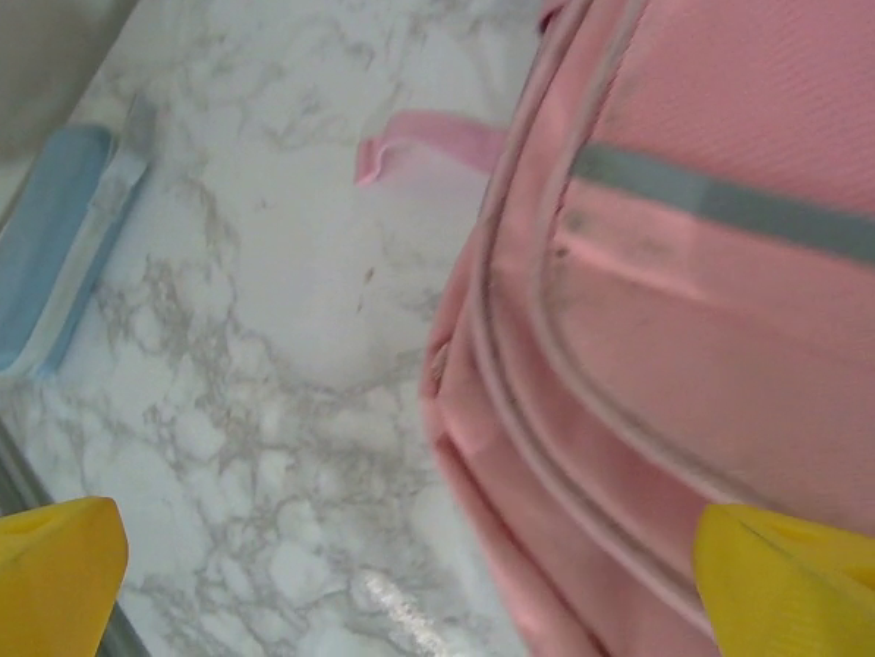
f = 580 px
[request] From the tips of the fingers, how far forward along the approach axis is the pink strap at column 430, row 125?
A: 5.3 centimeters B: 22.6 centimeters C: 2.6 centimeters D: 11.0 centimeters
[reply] B
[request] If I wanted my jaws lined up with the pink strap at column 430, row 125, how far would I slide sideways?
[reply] right 0.9 centimeters
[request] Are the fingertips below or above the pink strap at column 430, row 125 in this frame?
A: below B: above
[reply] A
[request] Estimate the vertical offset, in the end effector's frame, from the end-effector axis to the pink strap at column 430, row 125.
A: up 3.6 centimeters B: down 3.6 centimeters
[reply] A
